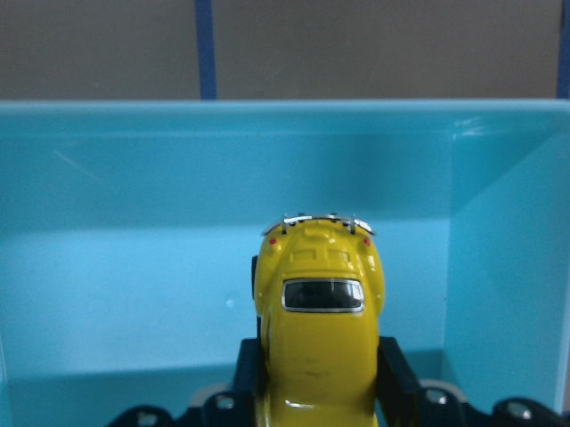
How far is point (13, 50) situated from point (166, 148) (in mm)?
105

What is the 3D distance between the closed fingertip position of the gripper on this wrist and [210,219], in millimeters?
128

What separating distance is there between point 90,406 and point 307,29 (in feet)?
0.929

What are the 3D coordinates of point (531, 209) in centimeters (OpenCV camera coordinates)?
(13.5, -0.1, 23.1)

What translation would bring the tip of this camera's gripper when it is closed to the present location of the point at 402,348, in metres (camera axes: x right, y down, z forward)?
(0.068, 0.037, 0.131)

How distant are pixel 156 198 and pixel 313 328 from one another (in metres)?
0.158

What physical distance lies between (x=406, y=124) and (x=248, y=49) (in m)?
0.111

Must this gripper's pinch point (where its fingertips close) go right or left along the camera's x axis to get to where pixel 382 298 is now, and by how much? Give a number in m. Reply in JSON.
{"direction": "right", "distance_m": 0.021}

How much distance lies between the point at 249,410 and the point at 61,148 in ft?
0.677

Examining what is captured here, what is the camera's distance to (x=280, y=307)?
133 millimetres

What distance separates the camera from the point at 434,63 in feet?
0.876

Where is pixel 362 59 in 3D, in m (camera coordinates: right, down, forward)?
(0.046, -0.097, 0.262)

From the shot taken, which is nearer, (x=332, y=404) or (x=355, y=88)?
(x=332, y=404)

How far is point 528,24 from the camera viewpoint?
0.887 ft

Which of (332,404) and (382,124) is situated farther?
(382,124)

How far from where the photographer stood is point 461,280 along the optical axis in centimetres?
27.4

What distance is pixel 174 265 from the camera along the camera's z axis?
10.29 inches

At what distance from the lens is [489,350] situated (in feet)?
0.820

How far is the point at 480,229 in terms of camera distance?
260 mm

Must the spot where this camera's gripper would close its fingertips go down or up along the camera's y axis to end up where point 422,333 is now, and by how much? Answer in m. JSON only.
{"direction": "down", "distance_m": 0.026}

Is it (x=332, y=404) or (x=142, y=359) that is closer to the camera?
(x=332, y=404)

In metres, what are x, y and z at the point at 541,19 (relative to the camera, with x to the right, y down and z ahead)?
(0.166, -0.127, 0.271)

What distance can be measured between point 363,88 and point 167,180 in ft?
0.447

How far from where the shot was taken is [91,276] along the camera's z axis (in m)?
0.259

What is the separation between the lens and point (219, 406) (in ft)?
0.350
